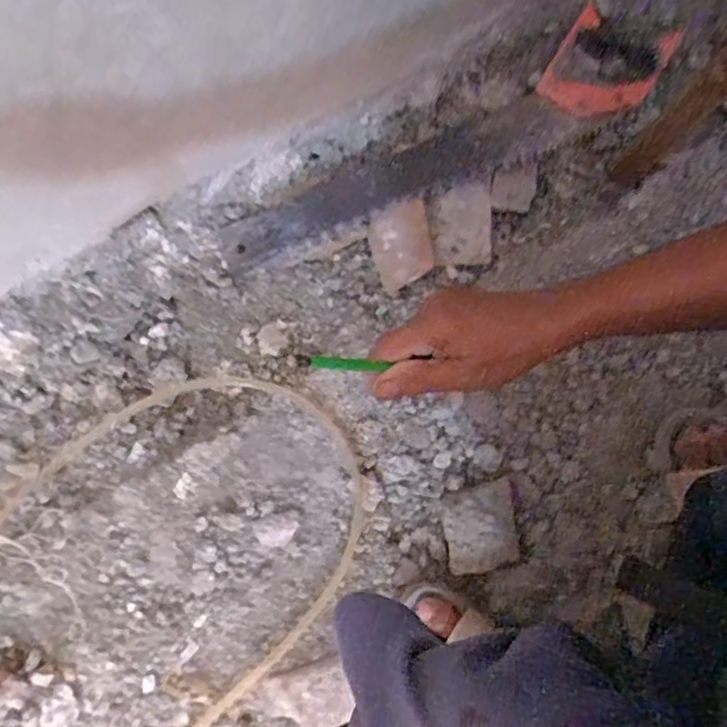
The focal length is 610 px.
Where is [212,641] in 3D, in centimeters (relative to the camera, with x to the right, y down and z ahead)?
(-15.5, 28.7, 63.1)

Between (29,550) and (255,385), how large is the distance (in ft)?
0.91

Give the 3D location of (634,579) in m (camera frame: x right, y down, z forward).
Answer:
(0.291, 0.232, 0.658)

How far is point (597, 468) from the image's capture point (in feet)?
2.24

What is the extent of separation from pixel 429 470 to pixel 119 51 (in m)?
0.49

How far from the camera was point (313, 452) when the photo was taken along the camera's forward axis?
66.1 cm

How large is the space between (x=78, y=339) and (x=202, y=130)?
0.914 feet

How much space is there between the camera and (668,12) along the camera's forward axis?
0.68m

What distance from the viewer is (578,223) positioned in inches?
27.38

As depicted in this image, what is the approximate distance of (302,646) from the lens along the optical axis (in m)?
0.63

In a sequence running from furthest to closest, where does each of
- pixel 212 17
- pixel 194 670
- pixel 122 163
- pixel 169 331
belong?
pixel 169 331, pixel 194 670, pixel 122 163, pixel 212 17

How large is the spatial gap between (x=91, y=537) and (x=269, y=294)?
0.32 meters

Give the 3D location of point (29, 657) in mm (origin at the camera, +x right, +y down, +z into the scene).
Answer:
(-337, 296, 616)

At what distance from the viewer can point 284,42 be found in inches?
20.58

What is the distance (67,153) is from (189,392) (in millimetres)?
277

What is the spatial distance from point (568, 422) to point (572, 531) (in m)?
0.12

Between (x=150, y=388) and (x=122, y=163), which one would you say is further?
(x=150, y=388)

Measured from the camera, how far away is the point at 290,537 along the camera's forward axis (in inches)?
25.63

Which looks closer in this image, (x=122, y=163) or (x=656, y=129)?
(x=122, y=163)

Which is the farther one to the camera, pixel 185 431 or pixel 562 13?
pixel 562 13

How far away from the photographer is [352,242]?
2.322 ft

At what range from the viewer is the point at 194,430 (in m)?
0.67

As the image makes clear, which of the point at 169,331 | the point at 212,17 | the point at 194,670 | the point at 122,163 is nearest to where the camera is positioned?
the point at 212,17
